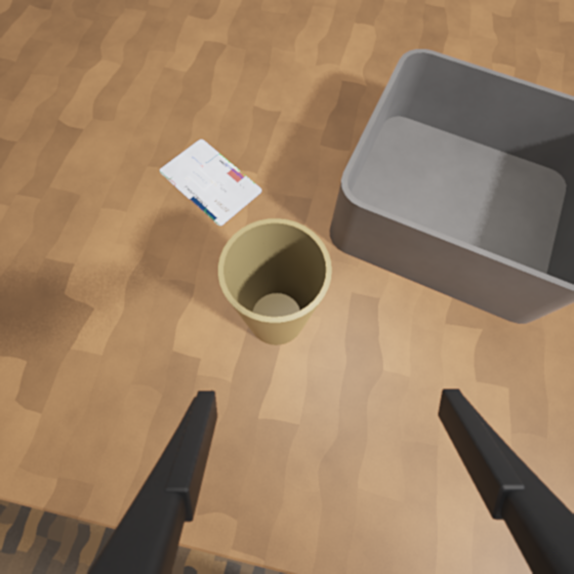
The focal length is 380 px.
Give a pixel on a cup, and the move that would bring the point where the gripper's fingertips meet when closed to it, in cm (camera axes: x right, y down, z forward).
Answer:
(275,277), offset (-2.1, -4.3, 17.6)

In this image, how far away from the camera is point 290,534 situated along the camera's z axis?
0.259m

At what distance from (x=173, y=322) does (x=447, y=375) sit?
0.221 metres

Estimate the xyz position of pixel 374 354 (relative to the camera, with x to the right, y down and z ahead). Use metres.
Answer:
(0.070, 0.053, 0.305)

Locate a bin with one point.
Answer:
(465, 187)

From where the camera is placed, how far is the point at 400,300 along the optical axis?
321 mm

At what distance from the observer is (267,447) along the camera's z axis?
279 mm

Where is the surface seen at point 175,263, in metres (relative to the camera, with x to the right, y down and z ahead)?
(-0.096, -0.020, 0.330)

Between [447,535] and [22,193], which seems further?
[22,193]

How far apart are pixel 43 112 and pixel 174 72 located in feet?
0.455

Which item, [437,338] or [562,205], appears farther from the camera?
[562,205]

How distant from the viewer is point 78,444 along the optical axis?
277 millimetres

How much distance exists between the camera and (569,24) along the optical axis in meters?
0.449

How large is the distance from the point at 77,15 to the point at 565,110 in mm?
514

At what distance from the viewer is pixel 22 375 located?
29.4 cm

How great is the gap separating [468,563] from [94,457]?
0.874 ft

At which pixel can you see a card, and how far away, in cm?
(210, 181), 36.0 cm

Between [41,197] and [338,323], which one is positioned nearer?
[338,323]

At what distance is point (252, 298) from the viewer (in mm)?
301

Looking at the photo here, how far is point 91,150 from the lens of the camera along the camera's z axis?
0.372m
